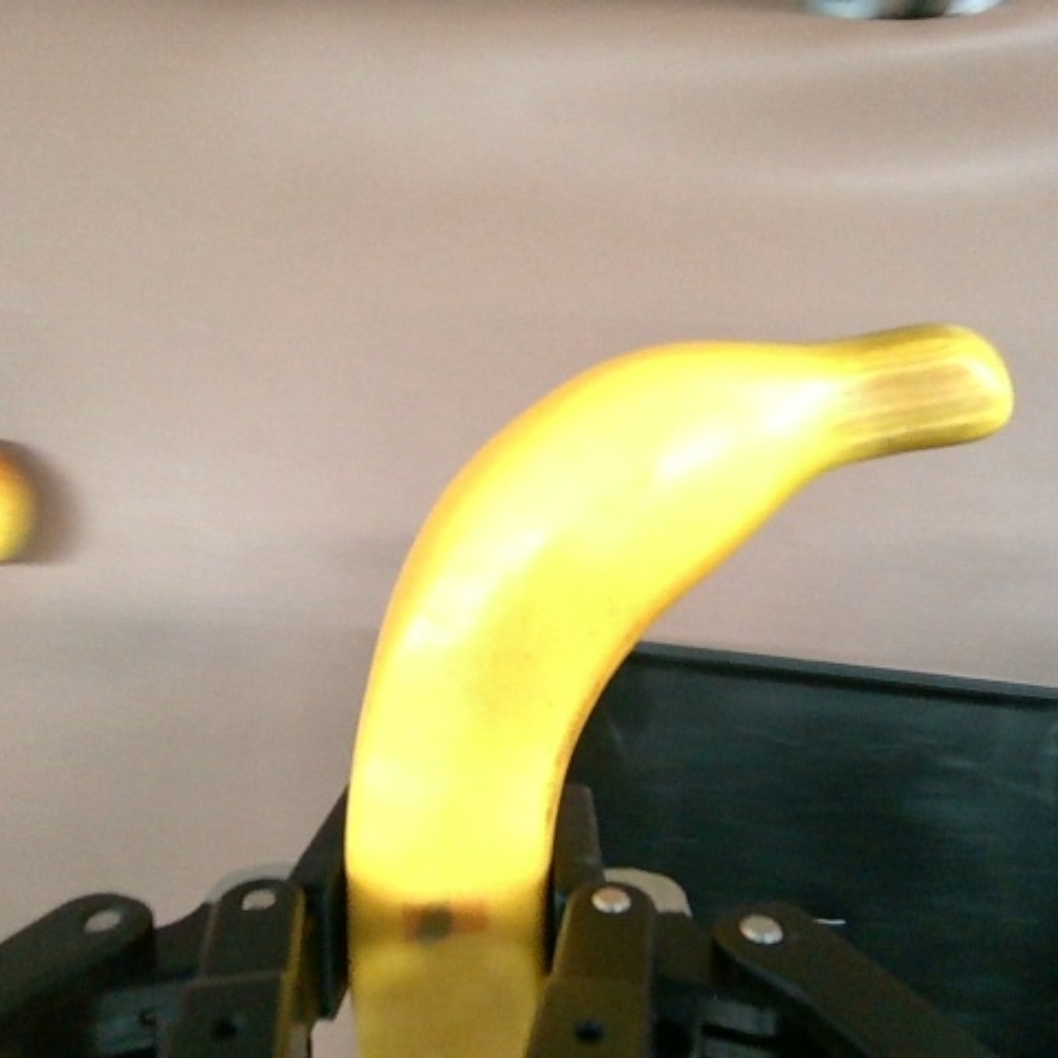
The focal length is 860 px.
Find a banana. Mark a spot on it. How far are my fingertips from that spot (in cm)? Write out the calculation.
Where the fingertips would meet: at (462, 861), depth ≈ 16.4 cm
Banana: at (620, 490), depth ≈ 11.4 cm
Forward = object depth − fingertip depth = 11.4 − 16.4 = -5.0 cm
Right of the fingertips ≈ 2.4 cm
Down from the fingertips ≈ -6.9 cm
Distance = √(forward² + right² + down²) = √((-5.0)² + 2.4² + (-6.9)²) = 8.9 cm
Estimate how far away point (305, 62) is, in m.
0.41
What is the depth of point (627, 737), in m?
0.38
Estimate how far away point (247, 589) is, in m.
0.41
